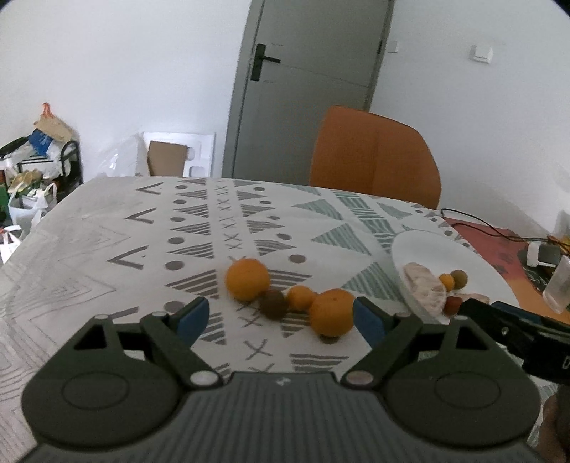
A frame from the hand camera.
Looking at this photo, what's the depth of the point at <100, 223>? Report lengths in millimeters. -> 267 mm
Is the separation between the point at <195, 201> and the camera under 500 mm? -> yes
Which of these two is further from the camera: the point at <316, 19>, the point at <380, 69>? -> the point at <380, 69>
Tell me how far it is between the point at <380, 69> and the point at <100, 223>. Report lengths in millimeters. -> 1752 mm
how far away is the point at <446, 269> from the camera in this shot
Report lengths in millimeters. -> 310 mm
Could you estimate how far the point at <249, 105> is from the camera? Report lengths in millimeters. -> 1388 mm
How much distance separates the camera from the point at <327, 82>? Report lengths in millimeters. -> 1392 mm
